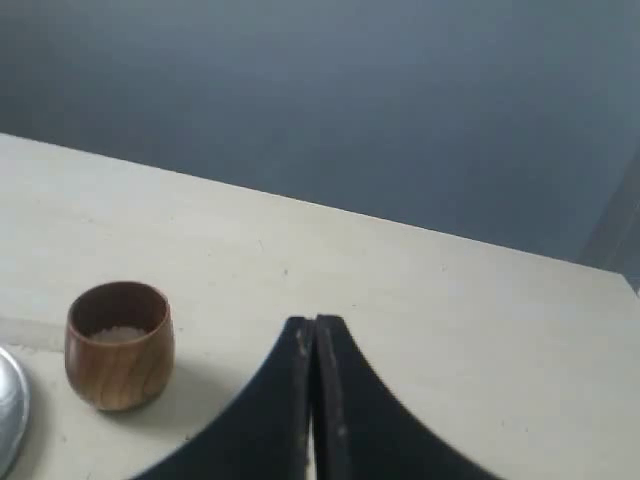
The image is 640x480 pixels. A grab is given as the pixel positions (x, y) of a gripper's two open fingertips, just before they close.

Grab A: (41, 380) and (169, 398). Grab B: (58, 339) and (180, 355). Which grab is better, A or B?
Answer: B

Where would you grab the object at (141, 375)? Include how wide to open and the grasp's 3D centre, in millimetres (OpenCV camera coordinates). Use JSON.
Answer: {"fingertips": [[51, 351], [187, 337]], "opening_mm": 90, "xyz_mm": [-141, 90, 357]}

